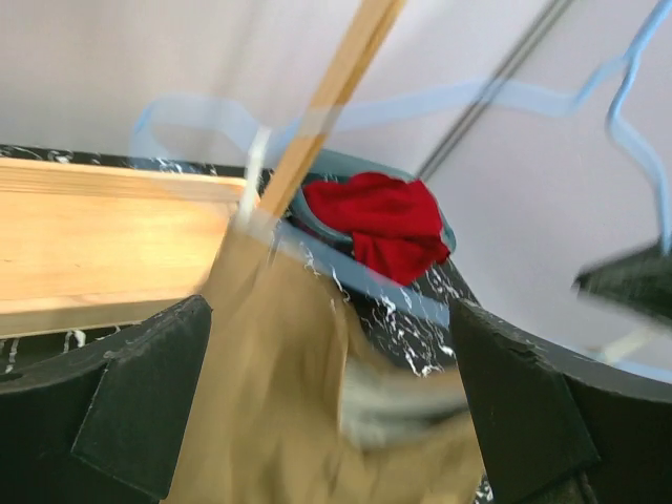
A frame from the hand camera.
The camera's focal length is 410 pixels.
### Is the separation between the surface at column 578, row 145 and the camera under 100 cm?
yes

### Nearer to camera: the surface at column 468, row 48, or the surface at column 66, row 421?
the surface at column 66, row 421

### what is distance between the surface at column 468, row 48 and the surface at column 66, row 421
around 91.7 cm

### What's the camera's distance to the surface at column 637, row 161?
around 70.8 cm

